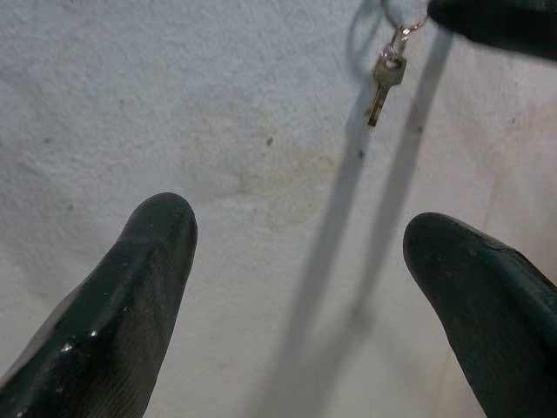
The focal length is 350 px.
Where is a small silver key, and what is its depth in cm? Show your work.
Pixel: (389, 70)
Edge pixels: (373, 126), (394, 53)
Size in the image = sqrt((394 - 373)^2 + (126 - 53)^2) = 76 px
True size ≈ 4.3 cm
Depth = focal length * true size / size in the image = 350 * 4.3 / 76 = 19.8 cm
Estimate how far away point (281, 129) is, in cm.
19.0
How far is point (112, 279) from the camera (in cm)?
6.3
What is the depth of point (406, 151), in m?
0.247
